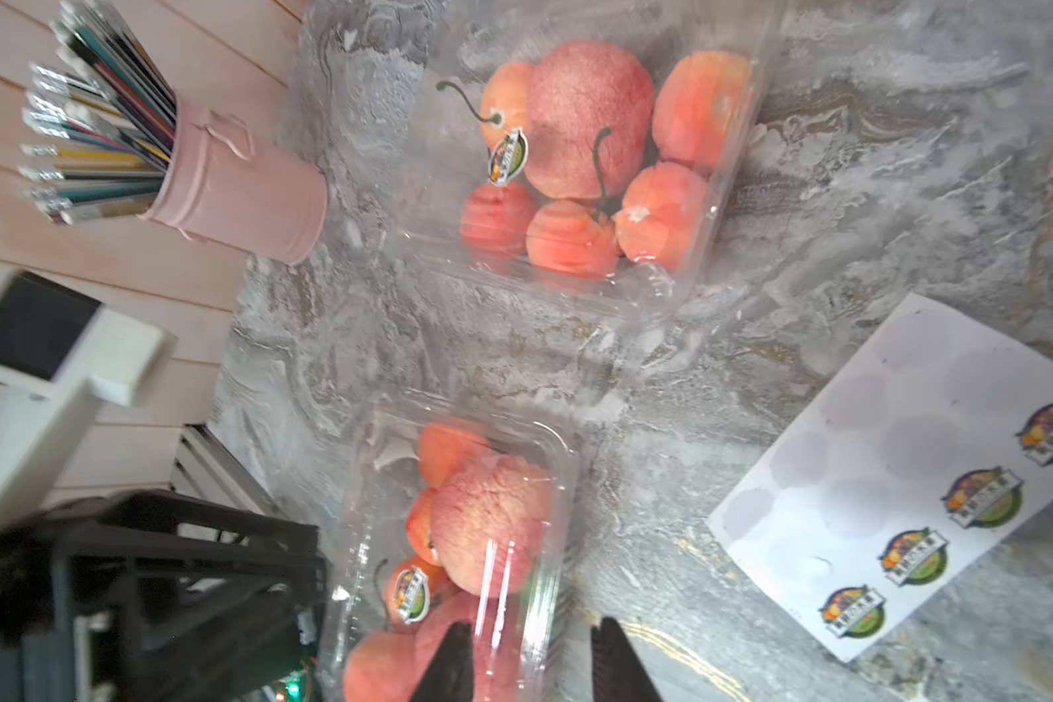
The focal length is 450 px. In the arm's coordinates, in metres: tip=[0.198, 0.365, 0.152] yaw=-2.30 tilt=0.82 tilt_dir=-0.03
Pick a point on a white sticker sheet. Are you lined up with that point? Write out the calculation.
White sticker sheet: pixel (949, 432)
Going straight down, the gripper lands at: (707, 542)
Offset right in the image ≈ 0.088 m
Offset up in the image ≈ 0.046 m
Image right, in the arm's axes = (cos(yaw), sin(yaw)) = (cos(-2.30), sin(-2.30)) = (-0.666, -0.746)
Image up, in the arm's axes = (-sin(yaw), cos(yaw)) = (0.746, -0.666)
Move = offset right * image right + offset up * image up = 0.088 * (-0.666, -0.746) + 0.046 * (0.746, -0.666) = (-0.024, -0.096) m
Goal = tip + move = (0.198, 0.365) + (-0.024, -0.096) = (0.174, 0.269) m
Distance to move = sqrt((-0.024)^2 + (-0.096)^2) = 0.099 m
Lined up (within 0.02 m)? 0.099 >= 0.02, so no
